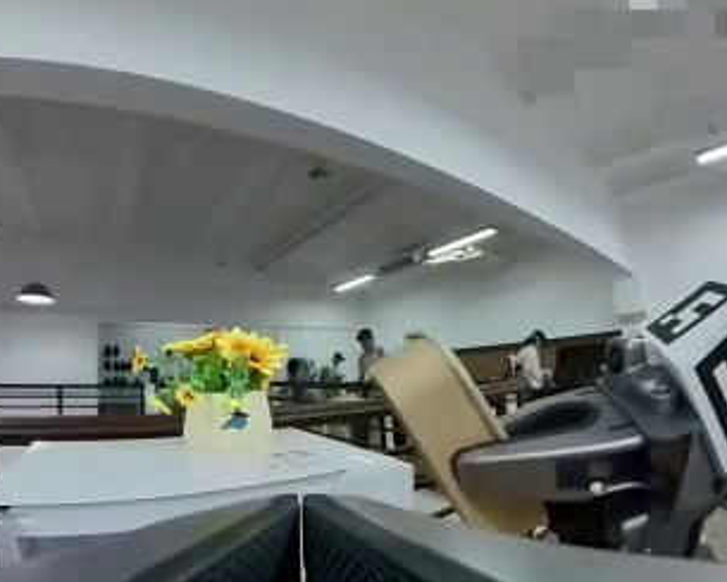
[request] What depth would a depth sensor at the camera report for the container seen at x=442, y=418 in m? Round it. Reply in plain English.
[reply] The camera sees the container seen at x=442, y=418 at a depth of 0.2 meters.
